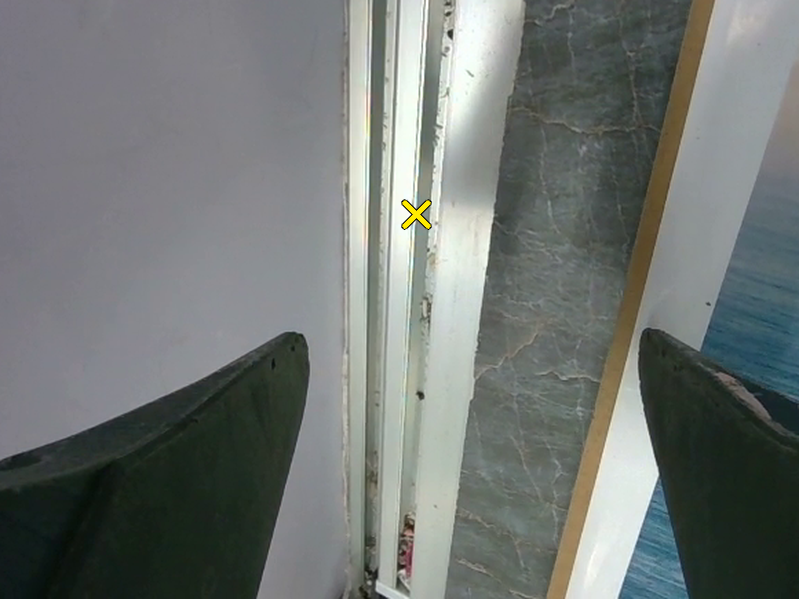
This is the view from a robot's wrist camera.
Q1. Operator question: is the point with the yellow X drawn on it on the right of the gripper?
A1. No.

